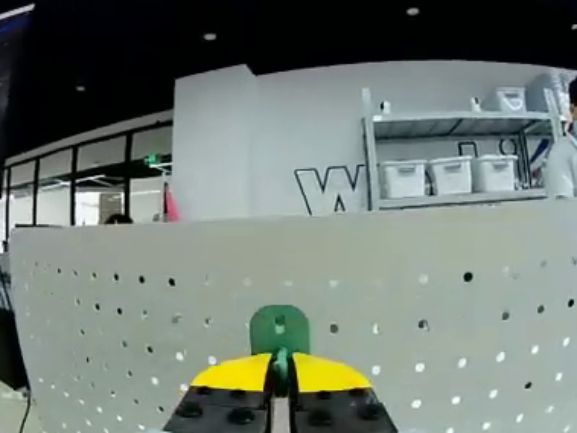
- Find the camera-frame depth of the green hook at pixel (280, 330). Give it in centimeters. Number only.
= 13.0
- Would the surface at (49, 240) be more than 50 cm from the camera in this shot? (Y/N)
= N
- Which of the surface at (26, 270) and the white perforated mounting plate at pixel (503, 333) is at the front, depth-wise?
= white perforated mounting plate at pixel (503, 333)
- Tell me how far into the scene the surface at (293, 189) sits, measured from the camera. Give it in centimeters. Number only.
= 271.6
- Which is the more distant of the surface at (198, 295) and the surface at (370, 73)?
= surface at (370, 73)
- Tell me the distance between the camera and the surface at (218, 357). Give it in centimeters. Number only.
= 18.9
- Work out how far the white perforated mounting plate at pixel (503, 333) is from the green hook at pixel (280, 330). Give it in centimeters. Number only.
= 13.1
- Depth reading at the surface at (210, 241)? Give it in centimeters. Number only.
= 19.2
